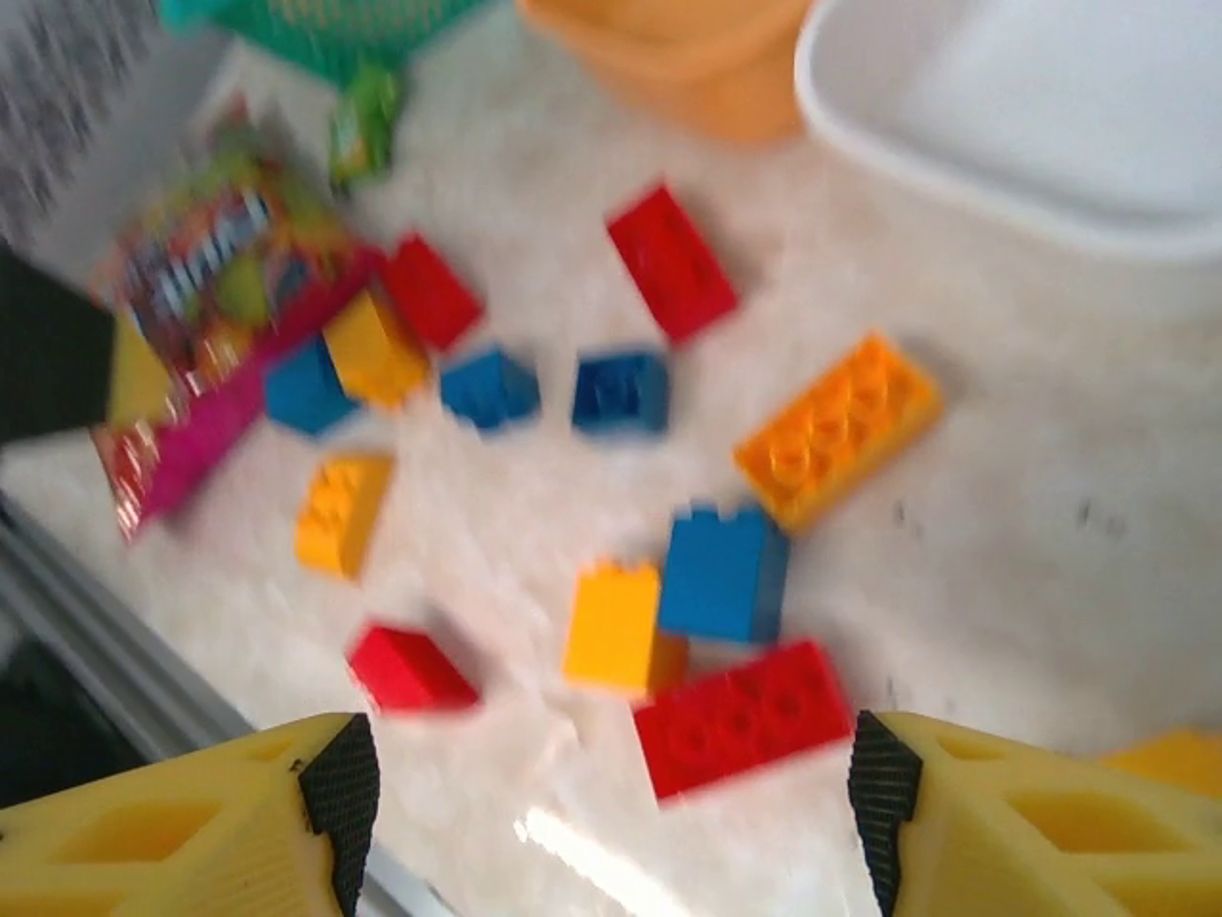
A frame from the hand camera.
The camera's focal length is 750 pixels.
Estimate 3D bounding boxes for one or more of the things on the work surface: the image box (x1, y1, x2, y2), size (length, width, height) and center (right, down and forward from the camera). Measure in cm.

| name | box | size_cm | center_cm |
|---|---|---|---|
| blue toy brick | [659, 504, 790, 644] | [4.2, 3.3, 3.2] | [4.0, 4.1, 25.0] |
| yellow toy brick | [563, 564, 687, 695] | [4.1, 3.4, 3.2] | [0.9, 6.0, 26.0] |
| blue toy brick | [573, 350, 670, 436] | [3.4, 3.4, 2.4] | [0.6, -2.3, 29.8] |
| blue toy brick | [439, 348, 540, 432] | [3.3, 2.3, 3.1] | [-5.0, -2.6, 32.6] |
| yellow toy brick | [296, 453, 393, 579] | [5.8, 3.1, 2.0] | [-12.5, 2.5, 35.5] |

